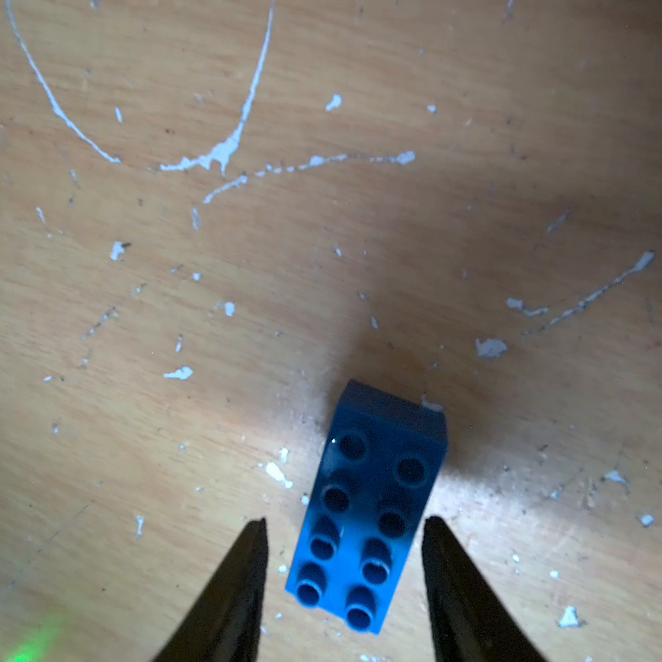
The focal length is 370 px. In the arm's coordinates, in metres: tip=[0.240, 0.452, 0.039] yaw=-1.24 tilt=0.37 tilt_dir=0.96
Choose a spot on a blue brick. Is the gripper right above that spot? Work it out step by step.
Blue brick: pixel (370, 458)
Where the gripper would land: (343, 518)
Offset right in the image ~ 0.007 m
Offset up in the image ~ 0.017 m
Image right, in the arm's axes = (cos(yaw), sin(yaw)) = (cos(-1.24), sin(-1.24)) = (0.325, -0.946)
Image up, in the arm's axes = (-sin(yaw), cos(yaw)) = (0.946, 0.325)
Move = offset right * image right + offset up * image up = 0.007 * (0.325, -0.946) + 0.017 * (0.946, 0.325) = (0.018, -0.001) m
Target = tip + move = (0.240, 0.452) + (0.018, -0.001) = (0.258, 0.451) m
Distance to move = sqrt(0.018**2 + (-0.001)**2) = 0.018 m
Lined up (within 0.02 m)? 0.018 < 0.02, so yes
